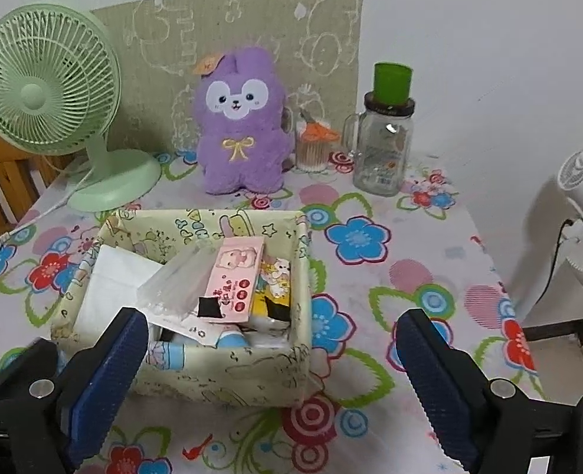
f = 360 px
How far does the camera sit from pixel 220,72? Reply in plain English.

Pixel 220,72 is at a depth of 50.0 centimeters.

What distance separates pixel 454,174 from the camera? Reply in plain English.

Along the camera's viewing axis, pixel 454,174 is 66.6 centimeters out.

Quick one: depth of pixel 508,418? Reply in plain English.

Pixel 508,418 appears at a camera distance of 6.3 centimeters.

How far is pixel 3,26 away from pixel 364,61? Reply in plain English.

Measured in 3D, the distance from pixel 3,26 to pixel 364,61 is 53.3 centimeters.

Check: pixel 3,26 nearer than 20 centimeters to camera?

no

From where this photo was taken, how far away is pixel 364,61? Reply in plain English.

Pixel 364,61 lies at roughly 53.4 centimeters from the camera.

